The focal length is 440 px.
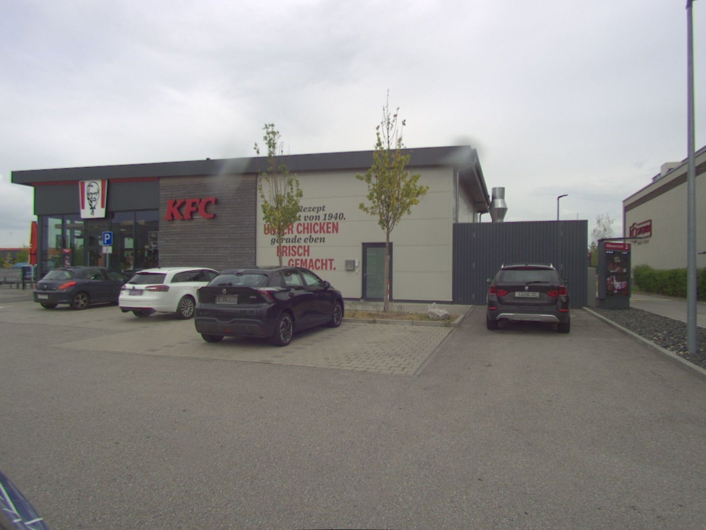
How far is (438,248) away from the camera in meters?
16.8

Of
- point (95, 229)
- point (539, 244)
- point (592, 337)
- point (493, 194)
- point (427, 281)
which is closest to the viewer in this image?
point (592, 337)

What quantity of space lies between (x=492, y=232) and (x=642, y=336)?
7990 mm

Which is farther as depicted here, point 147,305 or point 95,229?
point 95,229

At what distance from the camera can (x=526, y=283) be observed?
9.41 m

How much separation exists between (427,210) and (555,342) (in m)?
9.06

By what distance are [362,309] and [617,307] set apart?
869 cm

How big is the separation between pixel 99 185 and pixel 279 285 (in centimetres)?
1874

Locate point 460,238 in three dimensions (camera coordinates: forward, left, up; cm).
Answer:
(1658, -405, 97)

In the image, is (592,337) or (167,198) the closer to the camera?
(592,337)

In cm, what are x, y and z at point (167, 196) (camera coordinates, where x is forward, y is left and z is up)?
(2105, 890, 321)

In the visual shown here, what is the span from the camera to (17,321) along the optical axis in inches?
497

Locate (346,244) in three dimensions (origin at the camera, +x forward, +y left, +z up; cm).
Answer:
(1808, 29, 84)

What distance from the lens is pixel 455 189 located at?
16748mm

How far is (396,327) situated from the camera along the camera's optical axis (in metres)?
10.9

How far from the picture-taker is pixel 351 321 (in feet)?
38.0

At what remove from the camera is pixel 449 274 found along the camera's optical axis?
16.7 meters

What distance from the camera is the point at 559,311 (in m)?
9.12

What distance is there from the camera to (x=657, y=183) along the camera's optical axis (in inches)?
1129

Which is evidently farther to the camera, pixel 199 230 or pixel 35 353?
pixel 199 230

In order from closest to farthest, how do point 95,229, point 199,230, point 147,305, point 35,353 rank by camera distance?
point 35,353 < point 147,305 < point 199,230 < point 95,229

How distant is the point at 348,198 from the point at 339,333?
9.06 metres

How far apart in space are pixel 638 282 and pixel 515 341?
13979 millimetres
